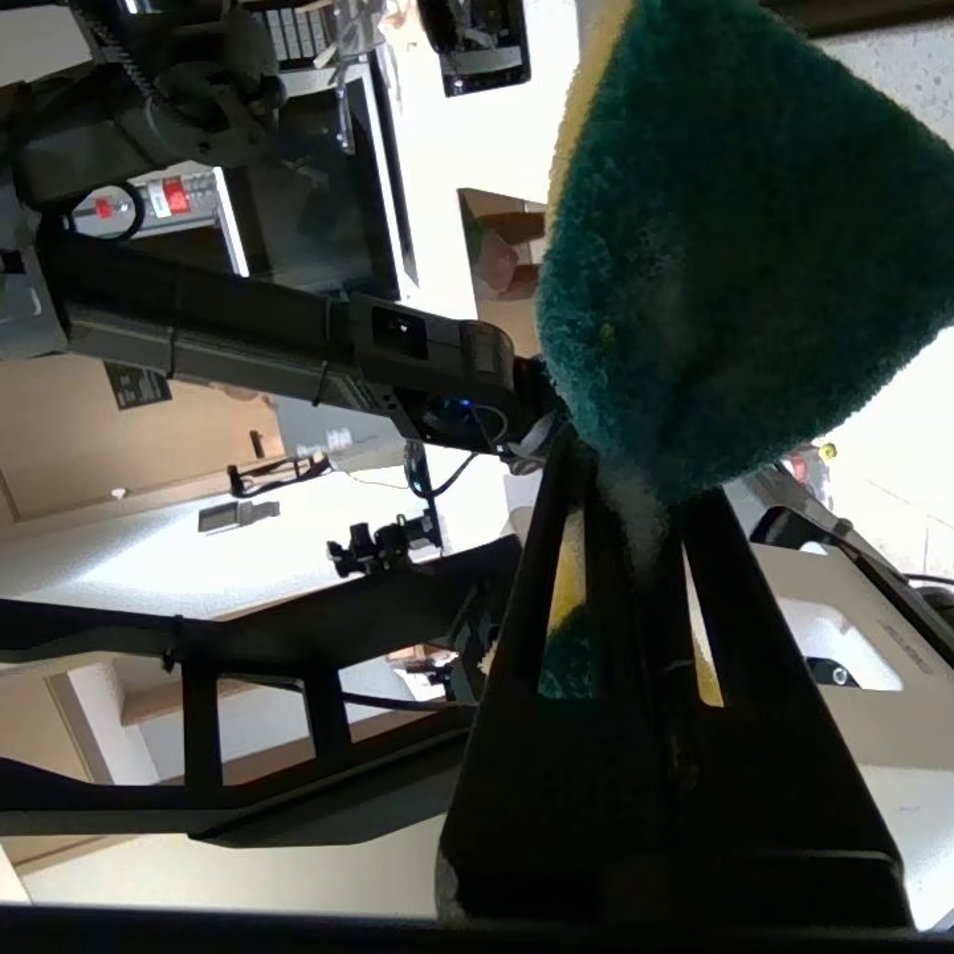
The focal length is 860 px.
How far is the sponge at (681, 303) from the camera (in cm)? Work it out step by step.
True size ≈ 4.7 cm
Endpoints: (582, 438), (851, 75)
Size in pixels = √((851 − 582)² + (438 − 75)²) = 452 px
Distance = focal length × true size ÷ size in pixels = 860 × 4.7 ÷ 452 = 8.9 cm
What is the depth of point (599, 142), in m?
0.09
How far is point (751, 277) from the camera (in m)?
0.09
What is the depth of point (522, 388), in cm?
64.4
